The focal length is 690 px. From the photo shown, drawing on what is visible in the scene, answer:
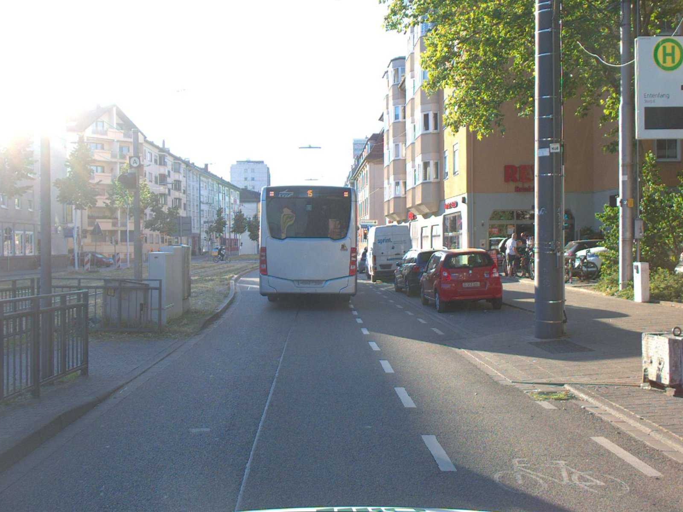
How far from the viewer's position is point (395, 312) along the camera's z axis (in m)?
17.2

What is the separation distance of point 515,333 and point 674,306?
179 inches

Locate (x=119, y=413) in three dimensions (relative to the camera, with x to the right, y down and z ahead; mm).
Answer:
(-2078, 1407, 6447)

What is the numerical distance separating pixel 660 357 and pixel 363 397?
3.24m

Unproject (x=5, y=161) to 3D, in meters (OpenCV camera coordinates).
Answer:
(-13.70, -3.67, 27.93)

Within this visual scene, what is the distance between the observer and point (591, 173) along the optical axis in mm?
34844

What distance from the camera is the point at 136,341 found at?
1110 cm

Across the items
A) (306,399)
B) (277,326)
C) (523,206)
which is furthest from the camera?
(523,206)

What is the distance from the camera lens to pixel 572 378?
817 centimetres

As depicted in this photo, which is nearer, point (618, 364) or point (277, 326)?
point (618, 364)

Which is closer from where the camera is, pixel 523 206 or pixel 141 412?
pixel 141 412

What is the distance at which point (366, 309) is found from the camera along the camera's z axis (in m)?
17.7

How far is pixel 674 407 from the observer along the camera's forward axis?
6.61m

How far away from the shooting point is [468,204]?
113ft

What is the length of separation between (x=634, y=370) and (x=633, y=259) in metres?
10.1

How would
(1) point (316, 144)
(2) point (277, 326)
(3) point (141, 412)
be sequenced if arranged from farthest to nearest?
(1) point (316, 144) → (2) point (277, 326) → (3) point (141, 412)

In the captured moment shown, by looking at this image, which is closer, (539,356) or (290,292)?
(539,356)

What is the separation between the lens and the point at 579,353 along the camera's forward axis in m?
9.77

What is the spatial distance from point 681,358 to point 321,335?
6533mm

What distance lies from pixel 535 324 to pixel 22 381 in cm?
973

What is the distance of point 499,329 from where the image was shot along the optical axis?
12927 millimetres

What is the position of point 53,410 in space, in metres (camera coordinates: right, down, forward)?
(-2.53, 1.30, 6.04)

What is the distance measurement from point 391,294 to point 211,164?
16635 millimetres
